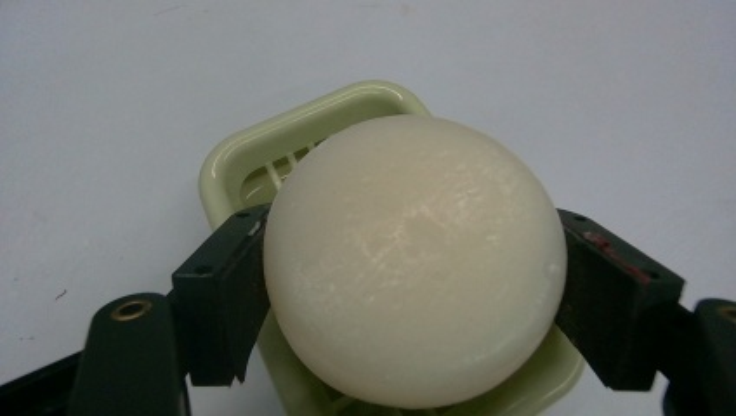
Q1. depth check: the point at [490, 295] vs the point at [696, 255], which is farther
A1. the point at [696, 255]

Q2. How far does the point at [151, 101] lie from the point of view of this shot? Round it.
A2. 18 cm

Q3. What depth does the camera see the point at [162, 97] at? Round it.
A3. 18 cm

